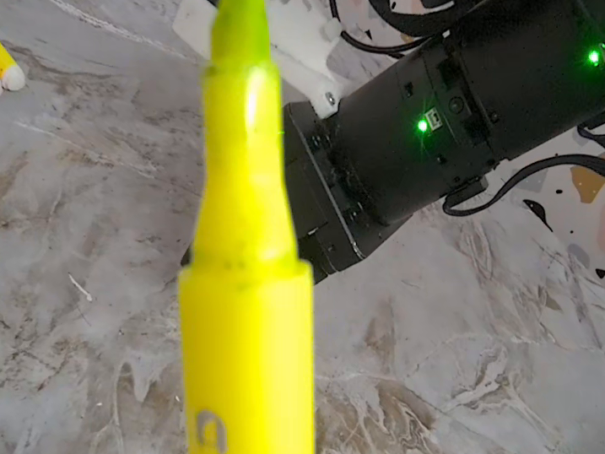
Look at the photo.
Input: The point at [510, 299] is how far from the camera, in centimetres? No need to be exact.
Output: Roughly 51 centimetres.
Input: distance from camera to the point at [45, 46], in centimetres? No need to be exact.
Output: Roughly 41 centimetres.
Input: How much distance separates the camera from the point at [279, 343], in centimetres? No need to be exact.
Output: Roughly 6 centimetres.
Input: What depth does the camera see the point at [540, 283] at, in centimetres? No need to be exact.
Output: Roughly 55 centimetres.
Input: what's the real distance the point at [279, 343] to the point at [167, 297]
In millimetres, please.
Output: Roughly 278 millimetres.
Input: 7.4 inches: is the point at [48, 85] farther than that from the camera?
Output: Yes.
